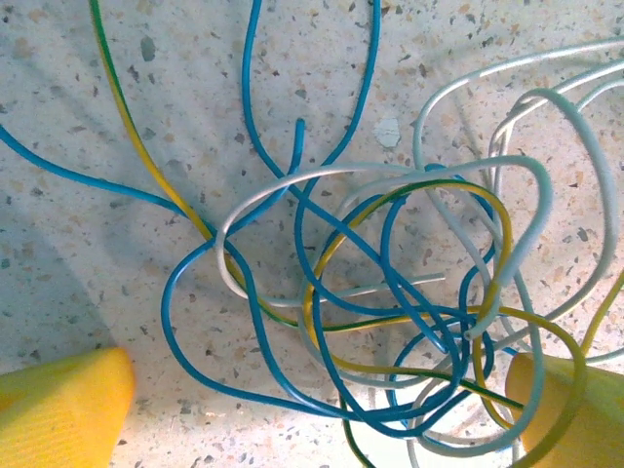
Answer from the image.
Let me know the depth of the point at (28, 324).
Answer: 8.9cm
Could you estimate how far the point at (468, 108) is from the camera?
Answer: 10.8cm
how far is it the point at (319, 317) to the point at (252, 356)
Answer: 2.2cm
